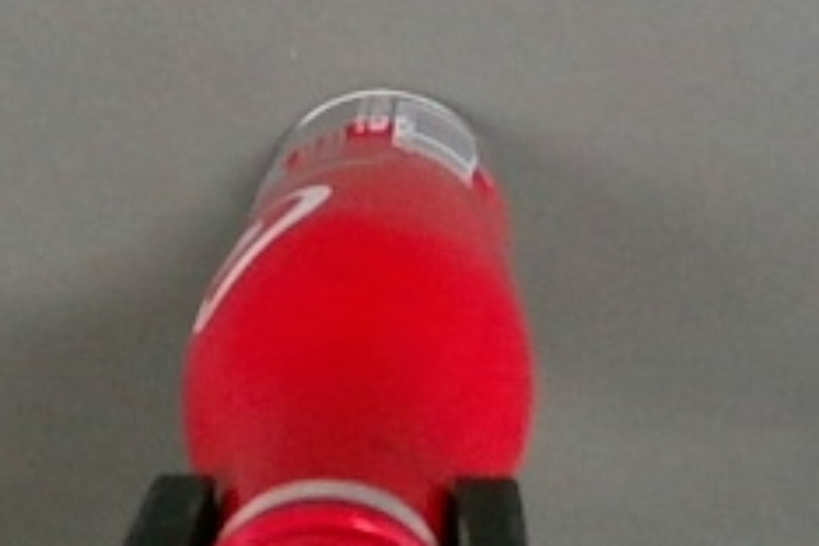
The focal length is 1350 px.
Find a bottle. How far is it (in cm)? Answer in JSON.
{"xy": [358, 376], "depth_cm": 16.0}
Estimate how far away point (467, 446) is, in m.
0.159
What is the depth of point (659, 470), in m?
0.317
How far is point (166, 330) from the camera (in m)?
0.307
